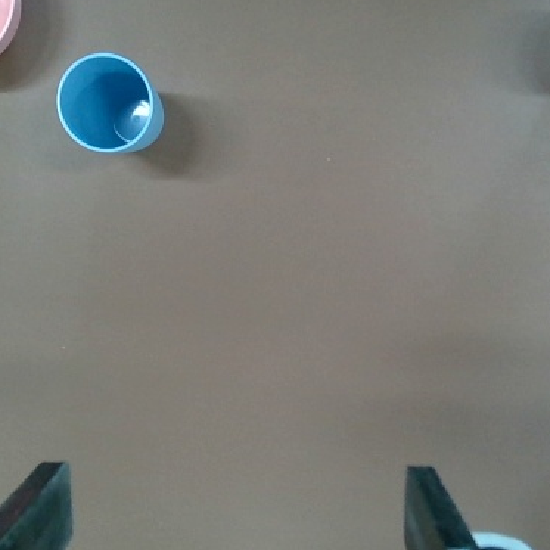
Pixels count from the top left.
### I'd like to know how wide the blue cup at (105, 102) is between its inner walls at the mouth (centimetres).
7 cm

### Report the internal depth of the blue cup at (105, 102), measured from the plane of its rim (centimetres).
11 cm

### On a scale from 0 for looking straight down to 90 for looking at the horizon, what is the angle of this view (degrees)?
8°

